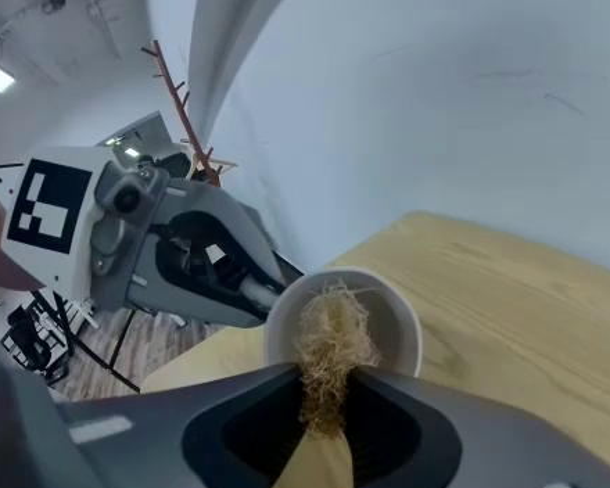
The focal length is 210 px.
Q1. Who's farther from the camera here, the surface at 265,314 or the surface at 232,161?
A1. The surface at 232,161.

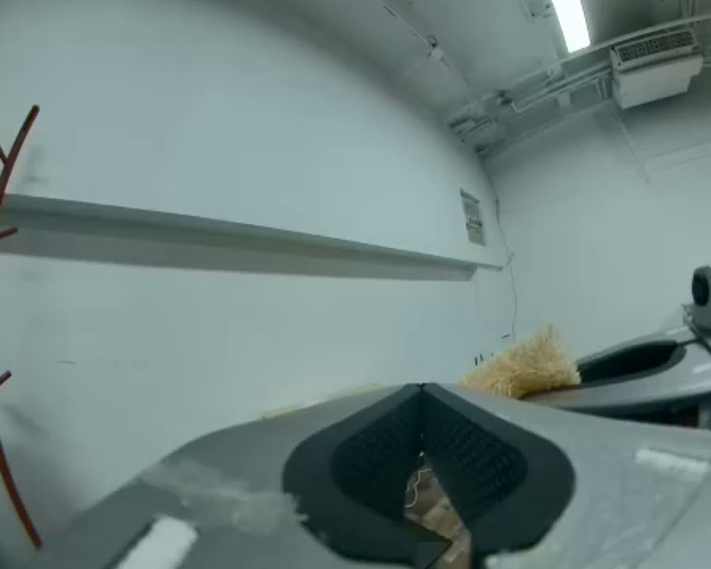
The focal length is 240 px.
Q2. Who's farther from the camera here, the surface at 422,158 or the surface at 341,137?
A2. The surface at 422,158.

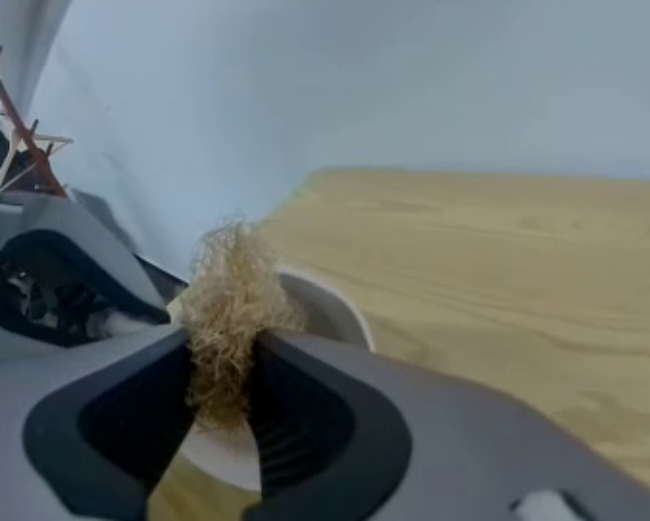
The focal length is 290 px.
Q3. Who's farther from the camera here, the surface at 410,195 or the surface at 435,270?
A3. The surface at 410,195.

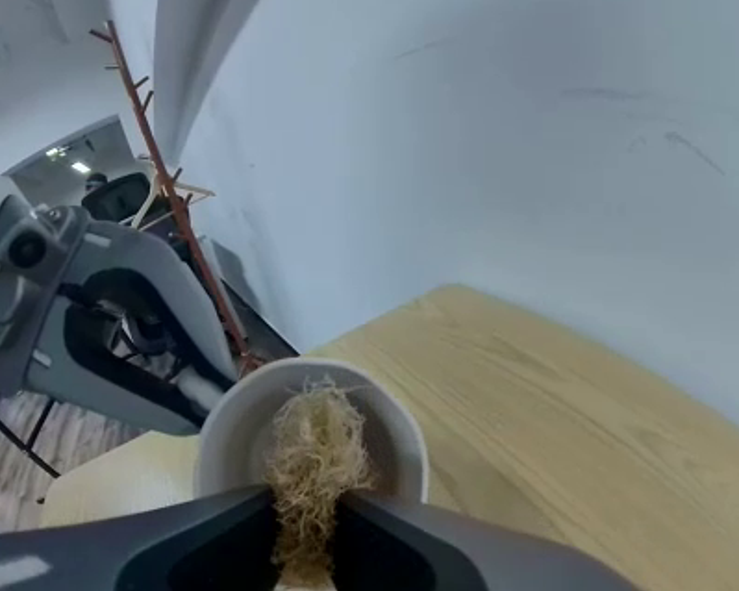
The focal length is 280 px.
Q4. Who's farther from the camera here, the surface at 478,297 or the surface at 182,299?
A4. The surface at 478,297.

